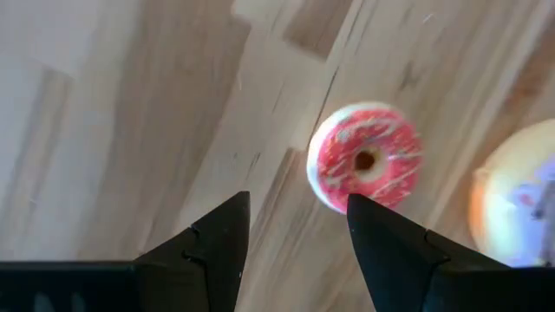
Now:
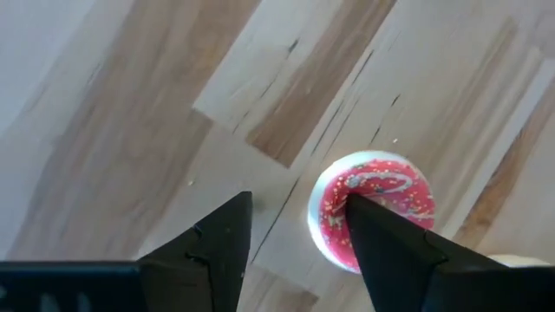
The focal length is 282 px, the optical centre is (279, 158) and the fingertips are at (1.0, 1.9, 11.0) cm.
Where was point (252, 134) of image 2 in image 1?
[291, 28]
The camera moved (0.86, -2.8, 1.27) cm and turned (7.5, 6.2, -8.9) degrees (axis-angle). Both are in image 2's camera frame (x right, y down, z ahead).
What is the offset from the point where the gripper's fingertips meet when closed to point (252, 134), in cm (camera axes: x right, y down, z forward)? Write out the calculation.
Same point in image 1: (291, 28)
Lens distortion: small
Without the rotation = (291, 28) rotated by (-7.5, -6.2, 8.9) degrees = (277, 71)
Parallax in y = 71 − 134 = -63 px
Pixels from centre = 71 − 158 = -87 px
Depth = (focal length × move down − pixels from centre × move ahead) / parallax = (282 × (-2.8) − (-87) × 1.27) / (-63) = (-789.6 − (-110.49)) / (-63) = -679.11 / (-63) = 10.8 cm
Right of the camera = (x − centre x) × depth / focal length = (252 − 279) × 10.8 / 282 = -1.0 cm
Down from the camera = (y − centre y) × depth / focal length = (134 − 158) × 10.8 / 282 = -0.9 cm
Offset = (right, down, depth) − fingertips = (-1.0, -0.9, 10.8) − (1.0, 1.9, 11.0) = (-2.0, -2.8, -0.2) cm
Would closing now pinch that exact spot? no
